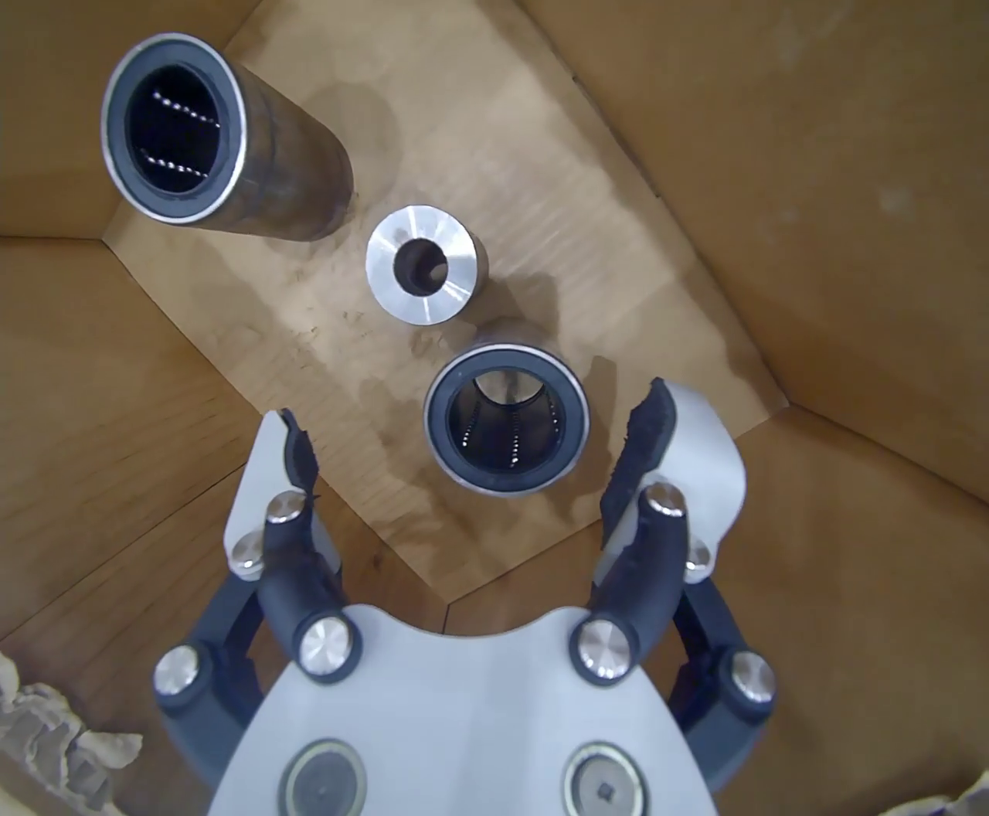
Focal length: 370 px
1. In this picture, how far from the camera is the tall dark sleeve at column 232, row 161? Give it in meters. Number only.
0.096
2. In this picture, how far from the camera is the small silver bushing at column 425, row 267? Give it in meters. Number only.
0.143
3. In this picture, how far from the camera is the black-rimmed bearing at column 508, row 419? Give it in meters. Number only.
0.161
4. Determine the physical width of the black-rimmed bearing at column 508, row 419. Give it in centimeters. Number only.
4.9
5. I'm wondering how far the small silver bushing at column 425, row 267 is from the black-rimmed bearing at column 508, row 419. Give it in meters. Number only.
0.071
